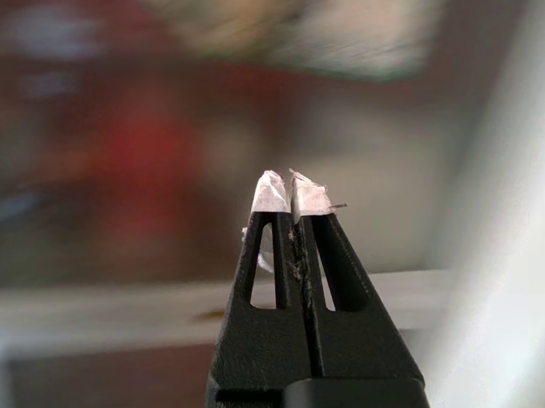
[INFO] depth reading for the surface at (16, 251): 397 millimetres
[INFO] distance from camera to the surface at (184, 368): 497 millimetres
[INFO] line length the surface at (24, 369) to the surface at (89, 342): 81 millimetres
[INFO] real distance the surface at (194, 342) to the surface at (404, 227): 299 millimetres
